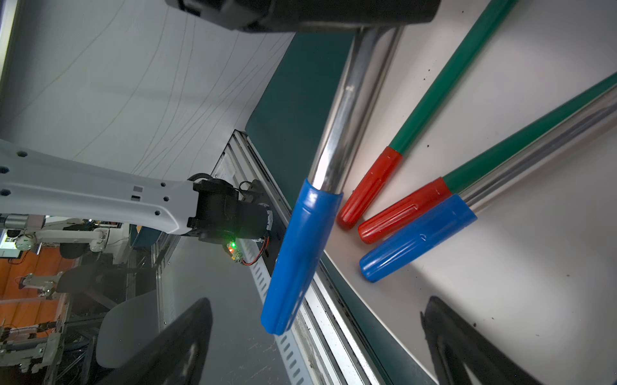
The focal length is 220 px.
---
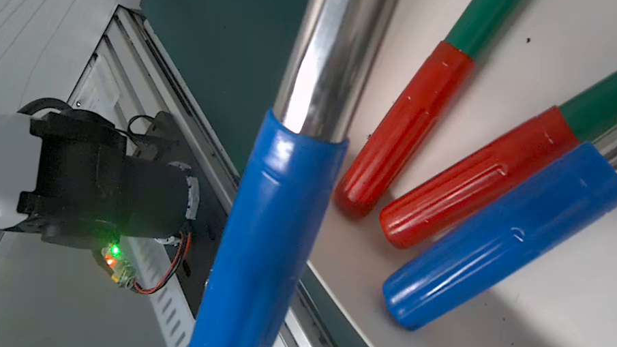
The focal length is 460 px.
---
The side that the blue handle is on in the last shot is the right.
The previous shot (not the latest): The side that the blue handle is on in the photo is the right.
